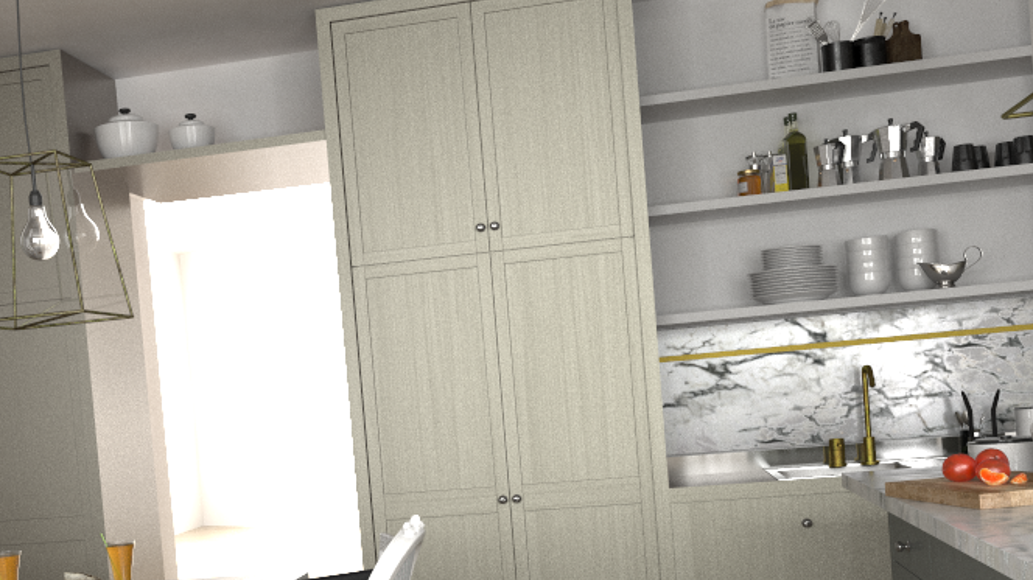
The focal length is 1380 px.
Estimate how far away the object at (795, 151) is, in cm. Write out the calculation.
Opposite edges: (789, 112), (800, 189)
Real span ~ 26.8 cm
Span in pixels = sqrt((800 - 789)**2 + (189 - 112)**2) = 78 px
Distance from the camera = focal length * real span / span in pixels = 1380 * 26.8 / 78 = 474.2 cm
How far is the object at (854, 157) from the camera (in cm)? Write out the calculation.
Opposite edges: (821, 153), (879, 153)
Real span ~ 20.2 cm
Span in pixels = 879 - 821 = 58 px
Distance from the camera = focal length * real span / span in pixels = 1380 * 20.2 / 58 = 480.6 cm
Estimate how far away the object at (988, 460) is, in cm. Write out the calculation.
Opposite edges: (942, 464), (1011, 471)
Real span ~ 13.9 cm
Span in pixels = sqrt((1011 - 942)**2 + (471 - 464)**2) = 69 px
Distance from the camera = focal length * real span / span in pixels = 1380 * 13.9 / 69 = 278.0 cm
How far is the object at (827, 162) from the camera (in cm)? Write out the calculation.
Opposite edges: (827, 139), (833, 185)
Real span ~ 15.8 cm
Span in pixels = sqrt((833 - 827)**2 + (185 - 139)**2) = 46 px
Distance from the camera = focal length * real span / span in pixels = 1380 * 15.8 / 46 = 474.0 cm
